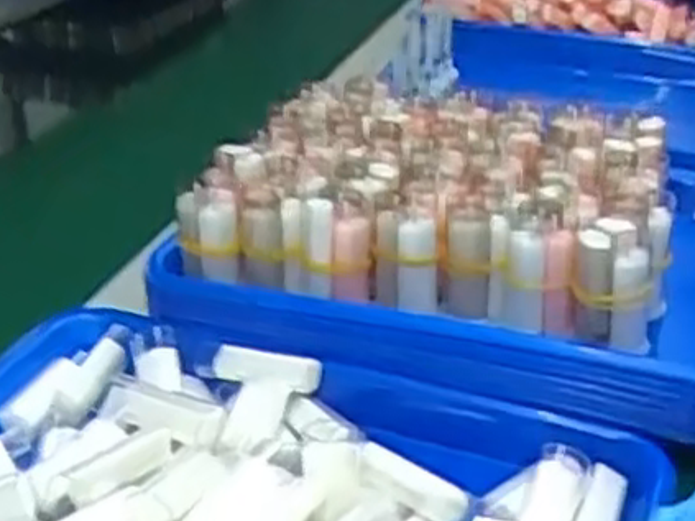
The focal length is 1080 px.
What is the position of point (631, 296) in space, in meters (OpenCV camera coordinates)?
(0.137, 0.017, 0.520)

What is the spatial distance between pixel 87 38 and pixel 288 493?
3.254 ft

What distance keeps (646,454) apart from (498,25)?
64.0cm

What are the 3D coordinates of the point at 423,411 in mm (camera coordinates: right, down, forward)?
(38, 76, 545)

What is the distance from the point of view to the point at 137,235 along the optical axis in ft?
5.431

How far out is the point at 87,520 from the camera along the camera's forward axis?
434 mm

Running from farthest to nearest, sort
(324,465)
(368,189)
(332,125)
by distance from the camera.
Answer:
1. (332,125)
2. (368,189)
3. (324,465)

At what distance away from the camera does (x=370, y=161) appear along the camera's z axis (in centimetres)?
60.0

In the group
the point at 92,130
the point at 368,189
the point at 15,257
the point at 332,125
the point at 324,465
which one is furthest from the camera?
the point at 15,257

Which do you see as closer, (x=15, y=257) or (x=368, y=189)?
(x=368, y=189)

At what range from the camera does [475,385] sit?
532mm

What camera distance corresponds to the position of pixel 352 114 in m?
0.666

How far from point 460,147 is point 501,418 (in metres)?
0.180

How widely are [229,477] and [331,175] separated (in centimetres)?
19.4

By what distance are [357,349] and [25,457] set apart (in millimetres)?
165

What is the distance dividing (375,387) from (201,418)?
0.097 m

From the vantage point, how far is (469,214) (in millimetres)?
551

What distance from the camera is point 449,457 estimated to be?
0.525m

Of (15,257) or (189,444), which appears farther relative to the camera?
(15,257)

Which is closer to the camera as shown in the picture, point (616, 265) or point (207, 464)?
point (207, 464)

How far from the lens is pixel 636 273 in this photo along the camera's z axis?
20.35 inches

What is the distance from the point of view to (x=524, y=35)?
1044 mm

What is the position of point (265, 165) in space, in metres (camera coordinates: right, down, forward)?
(-0.046, -0.053, 0.604)
